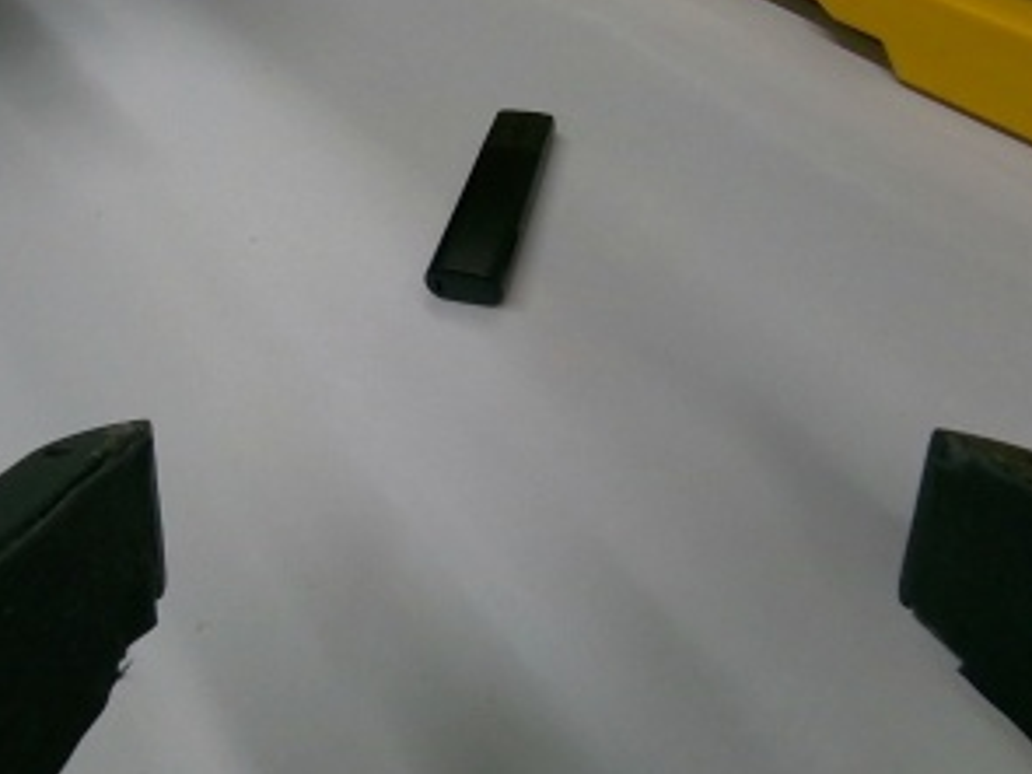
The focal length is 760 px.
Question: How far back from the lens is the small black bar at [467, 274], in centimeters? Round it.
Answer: 17 centimeters

